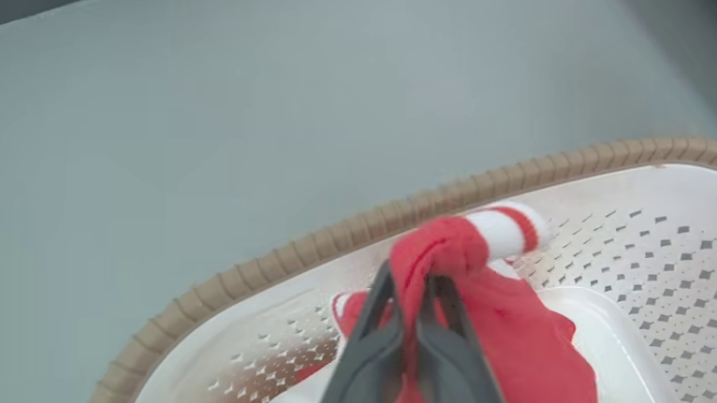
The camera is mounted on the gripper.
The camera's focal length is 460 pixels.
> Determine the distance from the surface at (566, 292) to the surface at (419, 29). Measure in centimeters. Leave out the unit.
25.9
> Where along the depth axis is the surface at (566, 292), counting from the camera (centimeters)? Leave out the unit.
30.1
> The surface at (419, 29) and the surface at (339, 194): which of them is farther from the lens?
surface at (419, 29)
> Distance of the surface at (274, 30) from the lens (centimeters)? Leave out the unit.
41.1
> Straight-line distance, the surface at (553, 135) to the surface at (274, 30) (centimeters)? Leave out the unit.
25.2
